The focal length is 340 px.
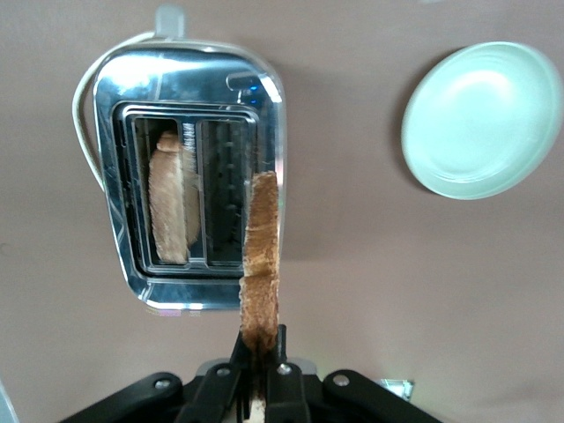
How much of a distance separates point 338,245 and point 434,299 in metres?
0.203

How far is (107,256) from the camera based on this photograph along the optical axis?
52.2 centimetres

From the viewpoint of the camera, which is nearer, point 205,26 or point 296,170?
point 205,26

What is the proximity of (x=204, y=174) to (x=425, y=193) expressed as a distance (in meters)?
0.340

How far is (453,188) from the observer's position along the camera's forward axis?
479 millimetres

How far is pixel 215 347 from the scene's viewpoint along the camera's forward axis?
0.608 m

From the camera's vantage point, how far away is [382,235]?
0.524 m

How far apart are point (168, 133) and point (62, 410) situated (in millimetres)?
686

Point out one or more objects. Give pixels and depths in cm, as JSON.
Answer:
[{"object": "pale mint-green plate", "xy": [484, 119], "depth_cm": 44.9}, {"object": "light-brown bread slice", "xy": [262, 265], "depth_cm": 13.9}, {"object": "toaster", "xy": [189, 98], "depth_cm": 25.9}]

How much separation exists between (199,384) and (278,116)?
21.1 cm

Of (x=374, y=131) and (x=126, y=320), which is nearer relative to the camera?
(x=374, y=131)

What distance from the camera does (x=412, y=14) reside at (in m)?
0.402

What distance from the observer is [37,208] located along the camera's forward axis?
487 mm

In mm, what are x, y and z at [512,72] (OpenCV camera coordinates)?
(284, -178, 423)

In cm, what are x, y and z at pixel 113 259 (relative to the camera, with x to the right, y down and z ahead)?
(-26.5, 6.8, 52.5)

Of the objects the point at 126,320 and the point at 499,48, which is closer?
the point at 499,48

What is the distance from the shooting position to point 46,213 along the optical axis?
49.0 cm

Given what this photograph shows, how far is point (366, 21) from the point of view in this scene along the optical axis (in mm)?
404
